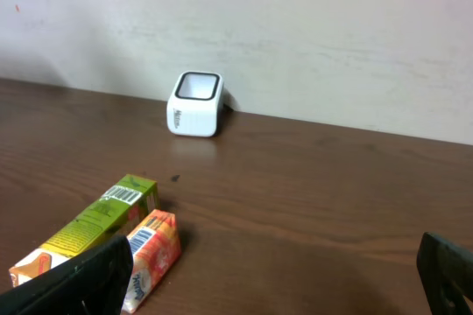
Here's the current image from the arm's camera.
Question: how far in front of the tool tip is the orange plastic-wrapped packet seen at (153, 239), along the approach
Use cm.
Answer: Close to 11.8 centimetres.

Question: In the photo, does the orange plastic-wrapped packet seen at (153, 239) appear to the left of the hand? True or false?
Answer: true

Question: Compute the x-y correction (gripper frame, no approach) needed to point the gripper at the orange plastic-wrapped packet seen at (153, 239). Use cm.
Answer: Go 10.1 centimetres left and 9.4 centimetres down.

